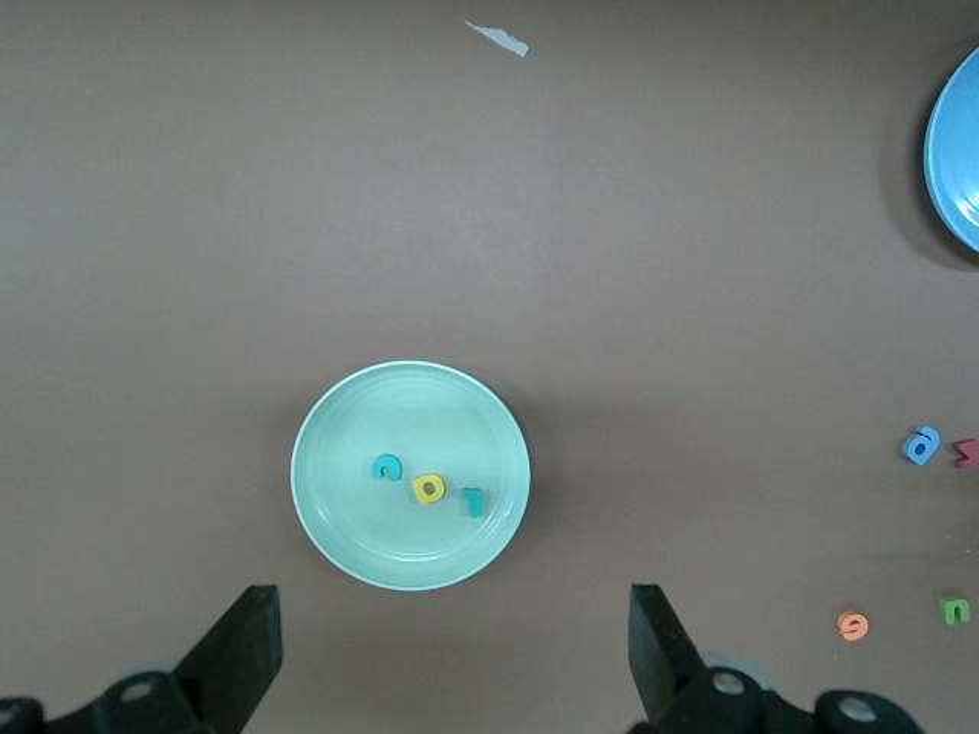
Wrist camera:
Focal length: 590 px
**how much do we shift the wrist sideways to center the fingers on the green plate near 329,506
Options: left 13 cm | right 13 cm**
left 13 cm

**Compute the depth of the green plate near 329,506 in camera coordinates.
Options: 35 cm | 51 cm | 24 cm**
51 cm

